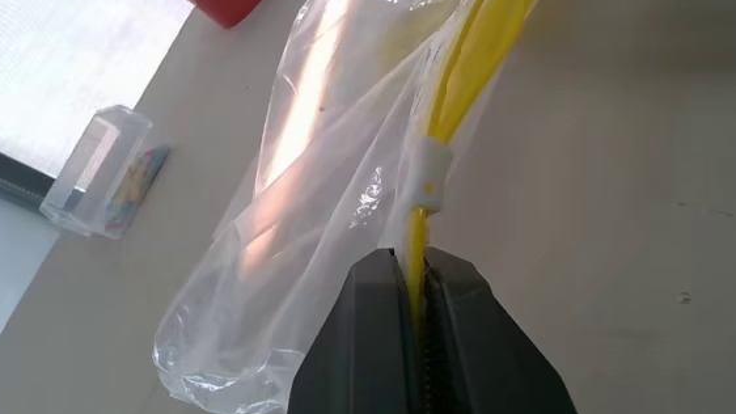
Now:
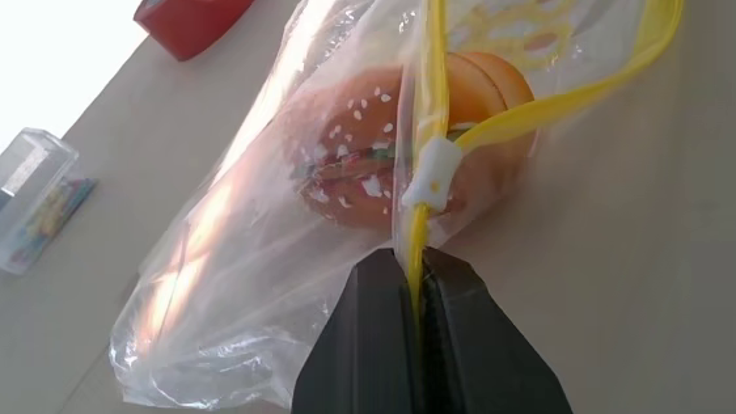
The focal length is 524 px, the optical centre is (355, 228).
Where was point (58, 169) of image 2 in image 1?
[133, 144]
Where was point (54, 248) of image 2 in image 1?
[139, 215]
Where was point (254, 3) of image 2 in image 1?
out of view
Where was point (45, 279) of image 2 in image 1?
[137, 243]
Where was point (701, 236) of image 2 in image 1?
out of view
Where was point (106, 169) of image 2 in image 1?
[174, 139]
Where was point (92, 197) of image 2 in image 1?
[168, 163]
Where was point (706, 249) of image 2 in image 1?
out of view
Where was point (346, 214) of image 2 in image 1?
hidden
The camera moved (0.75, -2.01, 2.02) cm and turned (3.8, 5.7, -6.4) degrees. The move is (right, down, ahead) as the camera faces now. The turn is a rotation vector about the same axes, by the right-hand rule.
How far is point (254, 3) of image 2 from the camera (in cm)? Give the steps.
In image 1: out of view, so can't triangulate
Depth by eye ≈ 42.8 cm
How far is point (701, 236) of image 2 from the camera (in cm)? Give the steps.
In image 1: out of view, so can't triangulate
Depth by eye ≈ 12.3 cm
